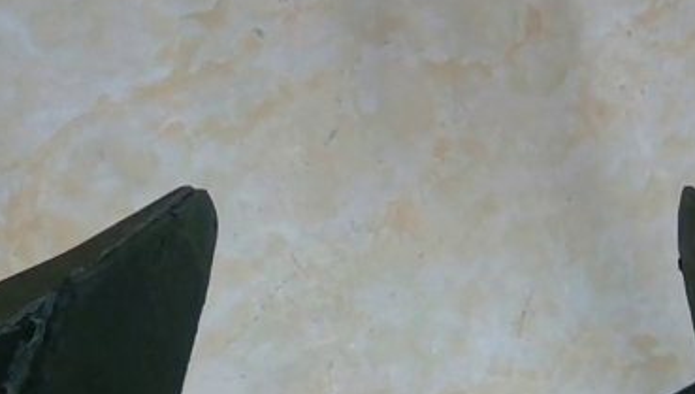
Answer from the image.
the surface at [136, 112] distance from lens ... 412 millimetres.
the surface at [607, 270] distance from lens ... 550 millimetres.
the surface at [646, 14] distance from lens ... 567 millimetres.
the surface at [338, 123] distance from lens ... 460 millimetres.
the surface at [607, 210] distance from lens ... 550 millimetres.
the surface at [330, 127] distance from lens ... 457 millimetres.
